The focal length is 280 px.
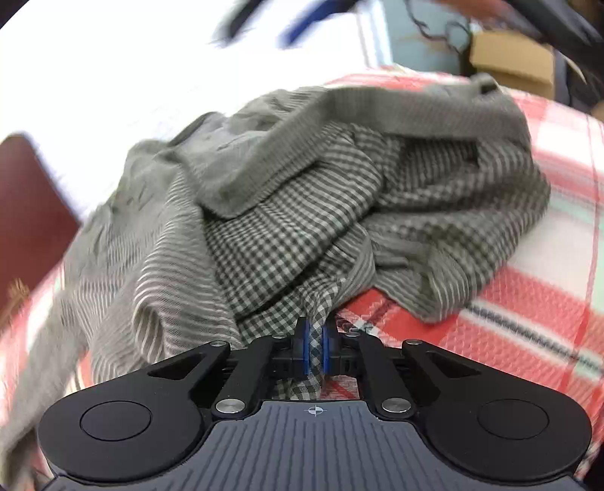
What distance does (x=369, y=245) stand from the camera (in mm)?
169

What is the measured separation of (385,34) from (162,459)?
0.932m

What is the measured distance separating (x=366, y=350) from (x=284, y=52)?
2.160 ft

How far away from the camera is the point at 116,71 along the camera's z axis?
316mm

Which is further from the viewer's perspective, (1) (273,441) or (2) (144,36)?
(2) (144,36)

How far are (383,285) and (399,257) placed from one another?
20mm

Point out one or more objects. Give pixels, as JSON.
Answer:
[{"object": "dark brown headboard", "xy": [26, 212]}, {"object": "plaid bedspread", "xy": [529, 321]}, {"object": "grey-green garment", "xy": [302, 212]}]

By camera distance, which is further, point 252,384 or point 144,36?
point 144,36

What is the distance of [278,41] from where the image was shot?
501 mm

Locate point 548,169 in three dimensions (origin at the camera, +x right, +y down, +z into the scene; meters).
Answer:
(0.229, -0.082, 0.193)

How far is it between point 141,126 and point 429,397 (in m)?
0.540

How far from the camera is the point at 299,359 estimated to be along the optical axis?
97 mm

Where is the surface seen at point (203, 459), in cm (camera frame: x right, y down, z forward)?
(-2.1, 4.0, 4.2)

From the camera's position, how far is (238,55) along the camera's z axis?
46.1 cm

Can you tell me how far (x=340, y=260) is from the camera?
168 millimetres

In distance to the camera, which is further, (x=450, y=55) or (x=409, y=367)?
(x=450, y=55)

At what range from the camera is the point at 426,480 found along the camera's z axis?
3.6 centimetres

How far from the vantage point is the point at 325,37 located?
57.2 cm
